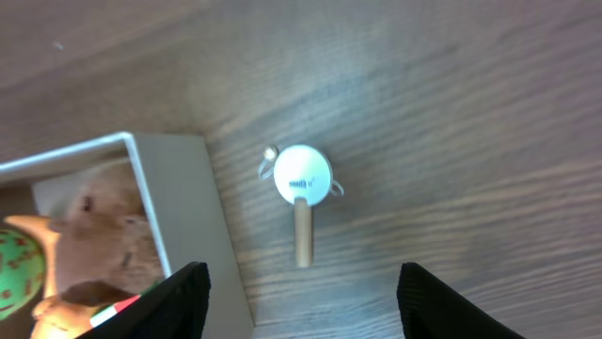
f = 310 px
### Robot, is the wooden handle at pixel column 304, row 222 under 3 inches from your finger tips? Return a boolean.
false

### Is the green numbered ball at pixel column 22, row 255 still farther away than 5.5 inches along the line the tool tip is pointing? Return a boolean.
false

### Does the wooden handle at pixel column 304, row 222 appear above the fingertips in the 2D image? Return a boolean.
true

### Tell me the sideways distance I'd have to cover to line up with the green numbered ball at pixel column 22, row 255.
left 7.6 inches

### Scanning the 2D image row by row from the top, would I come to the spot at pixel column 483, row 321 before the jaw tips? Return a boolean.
false

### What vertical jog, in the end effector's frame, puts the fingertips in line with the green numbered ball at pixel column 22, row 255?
down 2.9 inches

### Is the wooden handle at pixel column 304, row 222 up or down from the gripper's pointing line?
down

